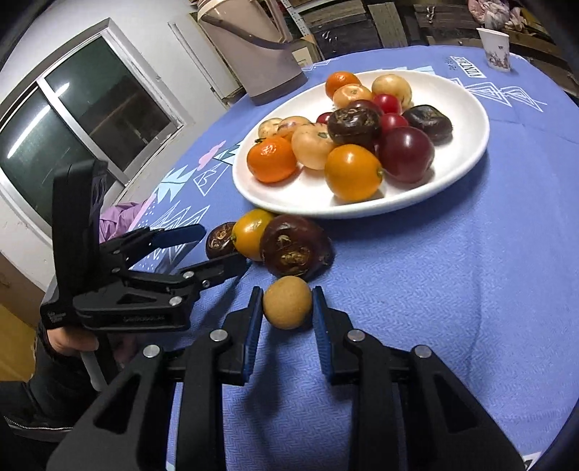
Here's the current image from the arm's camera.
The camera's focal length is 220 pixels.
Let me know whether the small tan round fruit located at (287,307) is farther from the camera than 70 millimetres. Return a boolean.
true
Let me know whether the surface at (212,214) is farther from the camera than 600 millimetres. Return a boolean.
false
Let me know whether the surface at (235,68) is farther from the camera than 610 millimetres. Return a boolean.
false
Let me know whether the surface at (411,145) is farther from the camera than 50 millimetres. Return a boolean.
true
